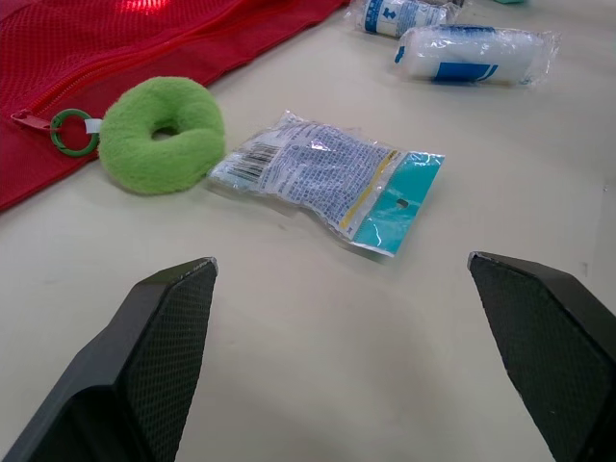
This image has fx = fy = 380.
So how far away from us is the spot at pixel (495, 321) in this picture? It's roughly 9.1 centimetres from the lens.
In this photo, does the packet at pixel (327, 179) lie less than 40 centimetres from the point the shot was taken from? Yes
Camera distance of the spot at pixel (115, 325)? I'd estimate 6.5 centimetres.
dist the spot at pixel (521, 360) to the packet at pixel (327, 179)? It's about 12.2 centimetres.
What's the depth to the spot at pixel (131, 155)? 16.0 centimetres, roughly.
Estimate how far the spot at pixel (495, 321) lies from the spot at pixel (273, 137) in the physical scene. The distance is about 14.2 centimetres.
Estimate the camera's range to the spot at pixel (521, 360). Looks like 7.8 centimetres.
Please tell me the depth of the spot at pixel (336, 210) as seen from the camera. Maybe 17.4 centimetres.
